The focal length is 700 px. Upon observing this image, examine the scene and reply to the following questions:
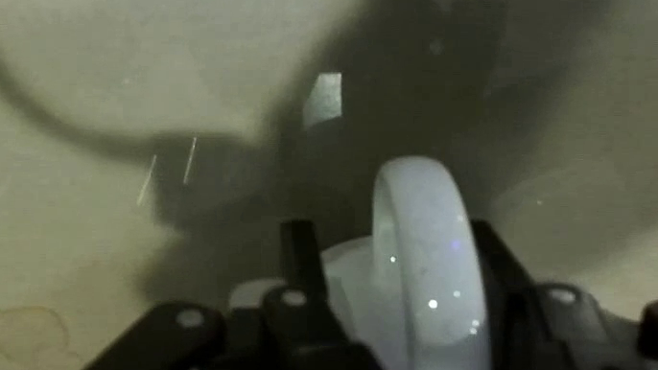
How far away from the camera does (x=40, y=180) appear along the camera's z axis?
0.642 feet

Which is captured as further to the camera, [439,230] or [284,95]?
[284,95]

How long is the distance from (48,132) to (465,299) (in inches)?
4.79

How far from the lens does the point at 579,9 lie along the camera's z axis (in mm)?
183

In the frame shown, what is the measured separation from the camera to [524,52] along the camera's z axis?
18.7cm

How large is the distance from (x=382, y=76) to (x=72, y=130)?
0.086 metres

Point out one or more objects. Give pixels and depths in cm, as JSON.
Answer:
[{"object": "mug handle", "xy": [441, 276], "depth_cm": 14.1}]

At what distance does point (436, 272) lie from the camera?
0.463ft

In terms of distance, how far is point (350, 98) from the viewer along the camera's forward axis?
0.190 meters

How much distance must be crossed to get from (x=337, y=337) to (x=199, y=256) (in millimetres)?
106

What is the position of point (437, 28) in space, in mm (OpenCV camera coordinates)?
(27, -40, 183)

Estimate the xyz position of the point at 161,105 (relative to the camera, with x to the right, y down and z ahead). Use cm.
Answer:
(-4.5, -2.1, 18.8)

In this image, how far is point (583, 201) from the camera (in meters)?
0.207

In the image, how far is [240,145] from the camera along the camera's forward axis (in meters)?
0.194

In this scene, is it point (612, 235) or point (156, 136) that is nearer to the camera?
point (156, 136)

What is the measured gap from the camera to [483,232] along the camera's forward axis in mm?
164

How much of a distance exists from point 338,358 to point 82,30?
4.73 inches

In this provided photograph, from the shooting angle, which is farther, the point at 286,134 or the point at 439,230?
the point at 286,134
